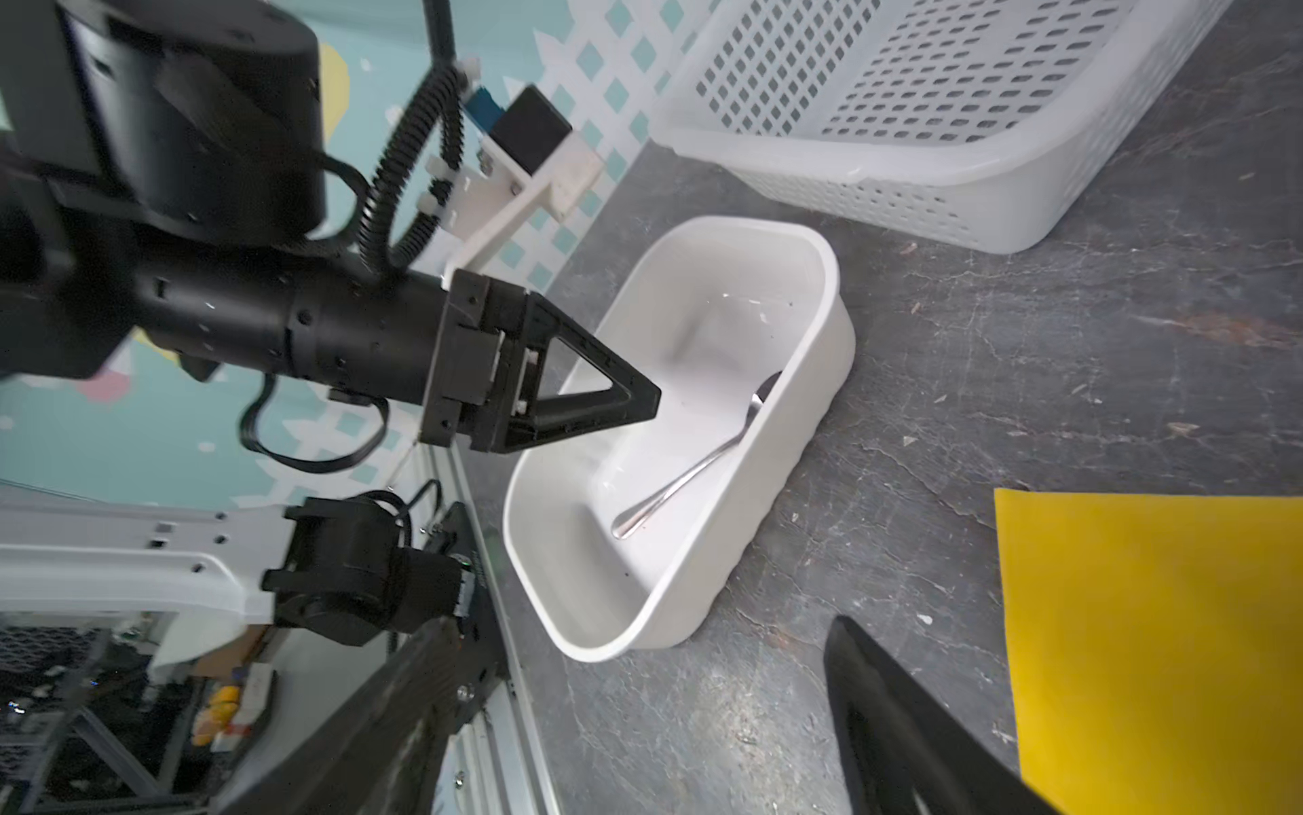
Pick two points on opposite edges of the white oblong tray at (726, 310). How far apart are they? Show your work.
Actual size ≈ 24.1 cm
Edges: (552, 639), (798, 226)
Apparent size = sqrt((798 - 552)^2 + (639 - 226)^2) = 481 px
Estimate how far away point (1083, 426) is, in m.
0.186
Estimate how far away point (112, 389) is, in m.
0.487
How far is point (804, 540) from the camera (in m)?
0.240
